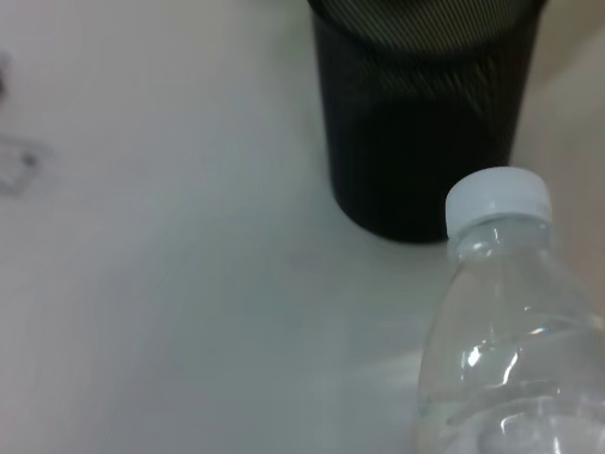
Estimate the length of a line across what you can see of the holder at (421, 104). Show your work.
Physical span ≈ 7.4 cm
Edges: (324, 119), (518, 119)
Apparent span = 518 - 324 = 194 px
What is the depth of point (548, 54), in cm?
36.4
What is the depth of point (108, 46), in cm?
37.5
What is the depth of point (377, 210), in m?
0.297
